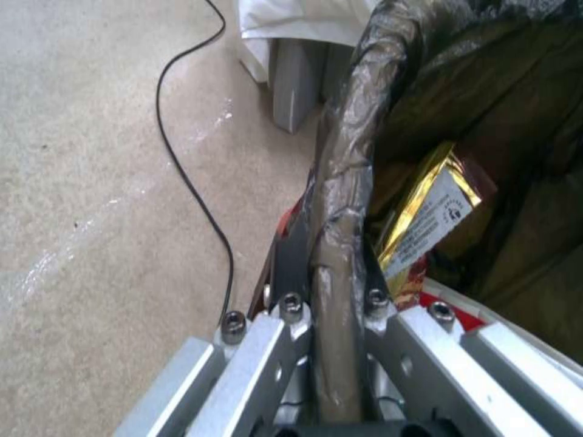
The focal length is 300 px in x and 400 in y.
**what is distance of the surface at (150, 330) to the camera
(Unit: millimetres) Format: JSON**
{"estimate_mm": 385}

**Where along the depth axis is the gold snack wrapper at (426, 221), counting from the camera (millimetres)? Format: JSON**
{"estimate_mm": 212}

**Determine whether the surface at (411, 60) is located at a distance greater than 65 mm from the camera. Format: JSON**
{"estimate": true}

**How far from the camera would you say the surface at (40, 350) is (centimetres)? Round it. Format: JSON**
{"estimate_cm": 35}

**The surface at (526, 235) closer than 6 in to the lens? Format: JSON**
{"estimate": false}

